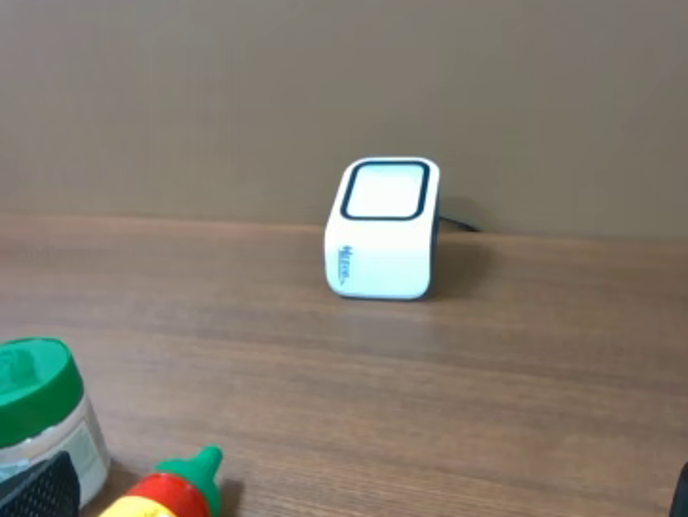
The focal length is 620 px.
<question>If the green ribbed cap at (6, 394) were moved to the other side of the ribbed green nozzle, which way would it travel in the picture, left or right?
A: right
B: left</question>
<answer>A</answer>
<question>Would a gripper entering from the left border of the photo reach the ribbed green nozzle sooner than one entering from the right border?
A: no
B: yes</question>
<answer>B</answer>
